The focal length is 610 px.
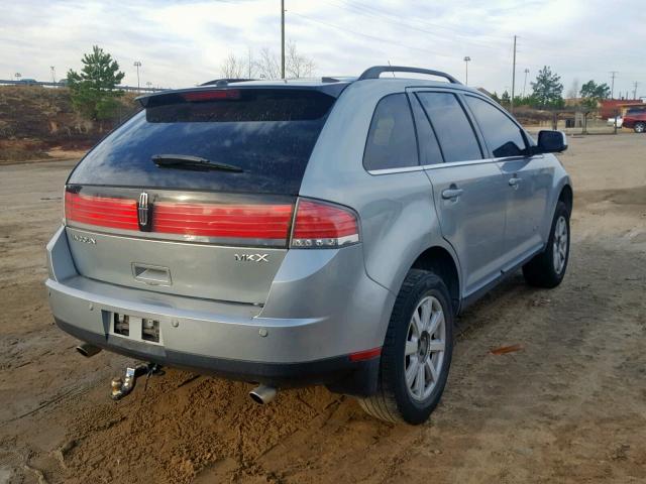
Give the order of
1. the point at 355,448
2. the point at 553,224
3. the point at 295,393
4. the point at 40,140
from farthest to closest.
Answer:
the point at 40,140 → the point at 553,224 → the point at 295,393 → the point at 355,448

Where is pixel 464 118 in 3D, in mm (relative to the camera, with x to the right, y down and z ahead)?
(953, -831, 4094)

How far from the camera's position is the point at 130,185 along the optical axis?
2.86 metres

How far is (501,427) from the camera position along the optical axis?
3.15 m

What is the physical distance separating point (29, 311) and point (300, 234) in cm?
355

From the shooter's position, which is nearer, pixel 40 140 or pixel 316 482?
pixel 316 482

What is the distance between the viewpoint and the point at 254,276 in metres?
2.57

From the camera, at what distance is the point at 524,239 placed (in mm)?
4746

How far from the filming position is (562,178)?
554 centimetres

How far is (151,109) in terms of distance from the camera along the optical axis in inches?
130

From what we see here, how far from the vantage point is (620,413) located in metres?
3.26

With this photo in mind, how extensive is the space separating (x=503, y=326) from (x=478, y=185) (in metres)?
1.37

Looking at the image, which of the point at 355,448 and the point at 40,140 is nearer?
the point at 355,448

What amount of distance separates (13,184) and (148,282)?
48.3 ft

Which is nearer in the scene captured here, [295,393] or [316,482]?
[316,482]

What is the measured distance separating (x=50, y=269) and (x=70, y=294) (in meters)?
0.29

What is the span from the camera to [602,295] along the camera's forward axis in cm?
538

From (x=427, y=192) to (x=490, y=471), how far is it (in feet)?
4.60

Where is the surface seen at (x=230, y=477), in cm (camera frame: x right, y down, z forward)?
(-42, 108, 278)

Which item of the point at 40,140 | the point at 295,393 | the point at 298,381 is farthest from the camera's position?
the point at 40,140

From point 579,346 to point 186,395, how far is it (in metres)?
2.66

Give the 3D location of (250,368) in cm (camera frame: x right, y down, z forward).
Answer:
(-30, 52, 252)

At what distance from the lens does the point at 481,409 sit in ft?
10.9
